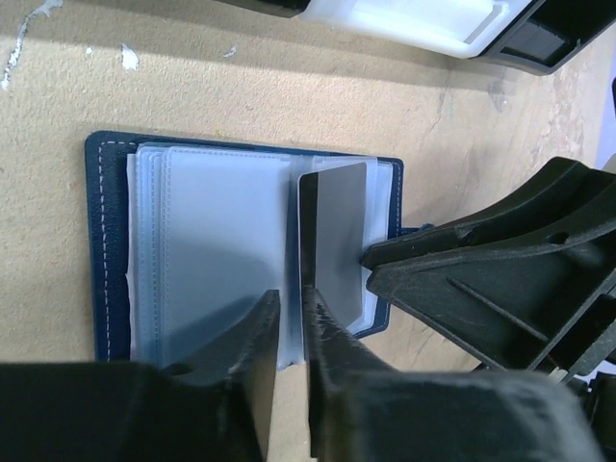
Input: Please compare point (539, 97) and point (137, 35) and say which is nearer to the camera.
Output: point (137, 35)
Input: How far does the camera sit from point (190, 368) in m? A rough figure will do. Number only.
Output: 0.07
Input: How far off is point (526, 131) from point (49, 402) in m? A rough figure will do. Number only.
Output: 0.39
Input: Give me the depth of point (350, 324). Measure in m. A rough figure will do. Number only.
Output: 0.20
